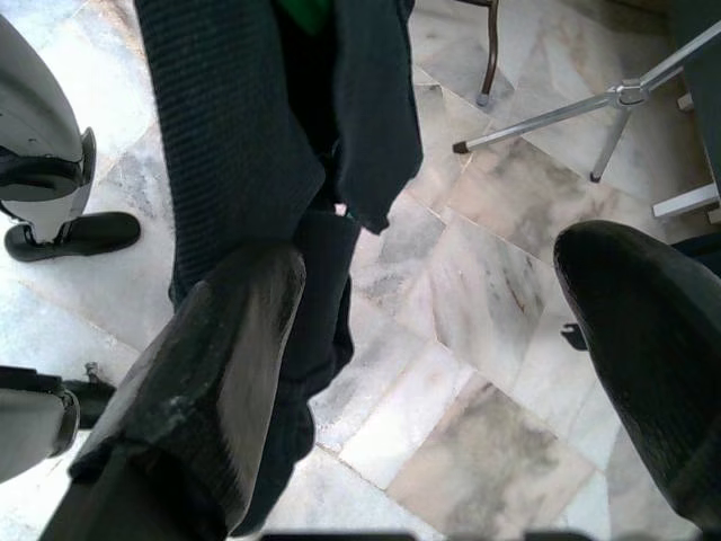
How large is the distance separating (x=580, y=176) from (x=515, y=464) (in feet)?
2.501

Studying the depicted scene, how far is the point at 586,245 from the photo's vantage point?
0.093 meters

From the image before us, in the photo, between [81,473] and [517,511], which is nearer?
[81,473]

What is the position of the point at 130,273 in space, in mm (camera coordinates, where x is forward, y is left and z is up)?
(756, 388, -13)

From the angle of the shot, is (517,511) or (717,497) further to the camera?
(517,511)

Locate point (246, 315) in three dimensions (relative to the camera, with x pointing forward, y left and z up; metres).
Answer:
(0.068, 0.017, -0.008)

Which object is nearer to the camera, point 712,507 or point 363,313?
point 712,507

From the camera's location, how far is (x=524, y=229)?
3.572 ft

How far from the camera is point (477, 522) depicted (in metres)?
0.873

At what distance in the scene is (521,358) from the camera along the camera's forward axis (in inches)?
39.15

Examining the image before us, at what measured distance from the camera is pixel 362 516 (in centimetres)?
81.0

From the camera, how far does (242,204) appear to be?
9.3 centimetres

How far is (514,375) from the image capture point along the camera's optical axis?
0.977 metres

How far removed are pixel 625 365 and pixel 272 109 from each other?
8.1cm

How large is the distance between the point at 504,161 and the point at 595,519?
2.716ft

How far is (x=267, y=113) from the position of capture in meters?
0.088

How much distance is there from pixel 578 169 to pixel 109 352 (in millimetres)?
1177

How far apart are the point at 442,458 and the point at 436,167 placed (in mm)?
622

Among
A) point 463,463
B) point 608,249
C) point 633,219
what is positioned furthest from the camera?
point 633,219

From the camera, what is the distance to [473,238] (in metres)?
1.027

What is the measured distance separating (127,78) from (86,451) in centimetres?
94.8

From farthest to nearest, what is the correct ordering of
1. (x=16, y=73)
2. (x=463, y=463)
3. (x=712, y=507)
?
(x=463, y=463) → (x=16, y=73) → (x=712, y=507)

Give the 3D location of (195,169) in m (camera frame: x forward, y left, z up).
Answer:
(0.083, 0.031, 0.018)
